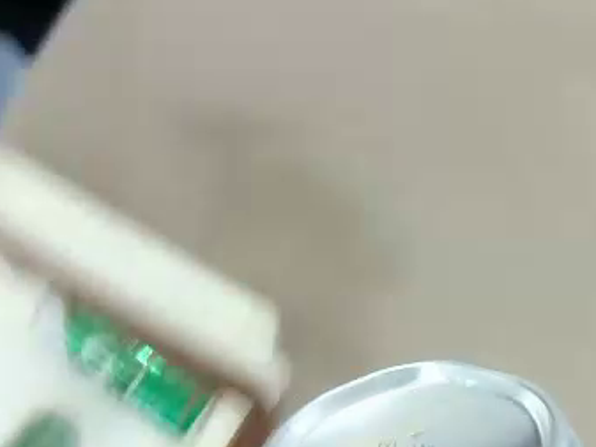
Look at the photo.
Question: Checking: how far is the surface at (593, 297) from my camera right now in centimeters?
Answer: 47.0 centimeters

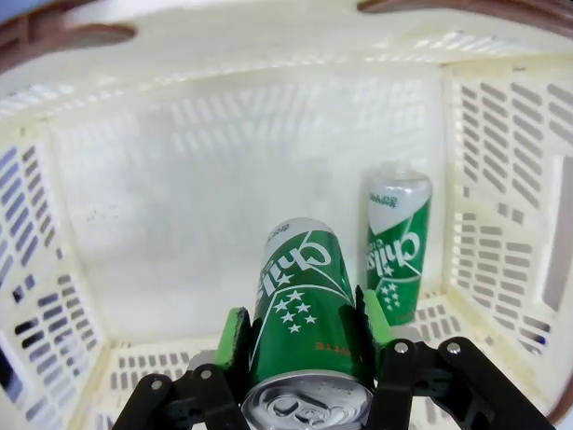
Question: Checking: how far is the green can at pixel (300, 272) from my camera right now in centimeters?
Answer: 14.4 centimeters

